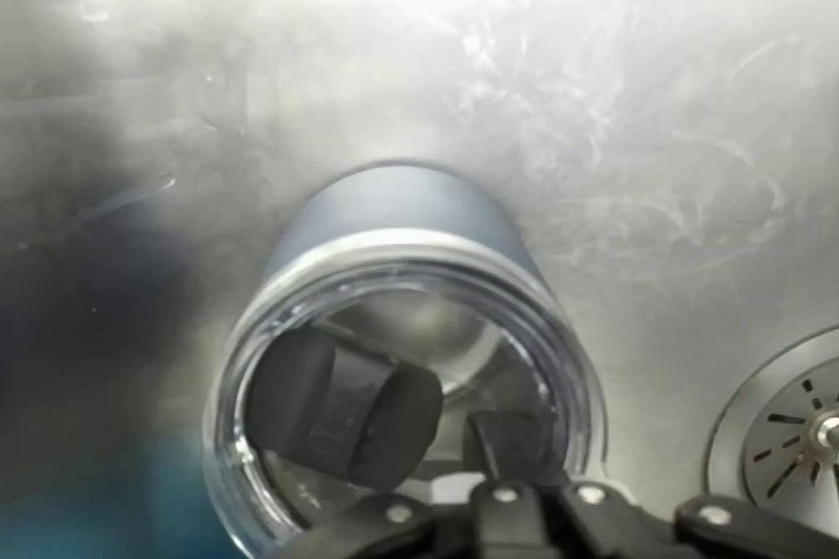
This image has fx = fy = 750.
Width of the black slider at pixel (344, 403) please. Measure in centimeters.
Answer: ~2.9 cm
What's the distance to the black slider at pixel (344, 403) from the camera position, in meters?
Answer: ~0.169 m
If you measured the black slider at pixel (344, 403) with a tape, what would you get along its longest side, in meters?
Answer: ~0.044 m
